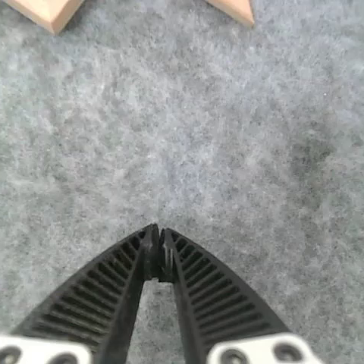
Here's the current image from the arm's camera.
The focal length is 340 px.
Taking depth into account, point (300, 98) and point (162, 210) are 76 mm apart.
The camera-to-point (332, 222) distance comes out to 146 mm.
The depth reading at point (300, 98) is 147 mm.
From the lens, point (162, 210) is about 135 mm away.
